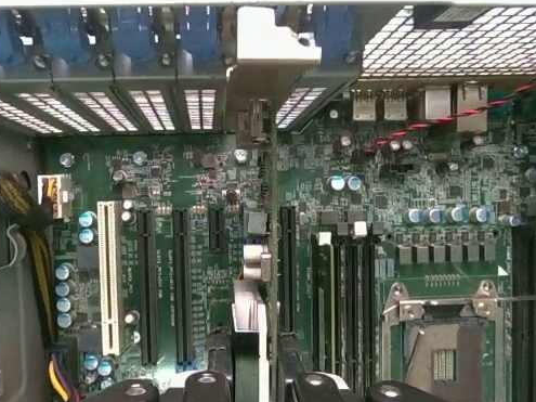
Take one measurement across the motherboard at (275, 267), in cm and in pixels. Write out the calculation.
True span ≈ 27.3 cm
Edges: (57, 276), (517, 259)
Span in pixels = √((517 − 57)² + (276 − 259)²) = 460 px
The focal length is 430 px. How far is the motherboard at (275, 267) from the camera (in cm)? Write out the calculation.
Depth = focal length × true span / span in pixels = 430 × 27.3 / 460 = 25.5 cm
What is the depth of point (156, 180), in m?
0.247
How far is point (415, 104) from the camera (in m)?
0.234
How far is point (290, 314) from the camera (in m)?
0.250
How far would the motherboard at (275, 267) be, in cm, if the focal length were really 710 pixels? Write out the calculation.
Depth = focal length × true span / span in pixels = 710 × 27.3 / 460 = 42.1 cm
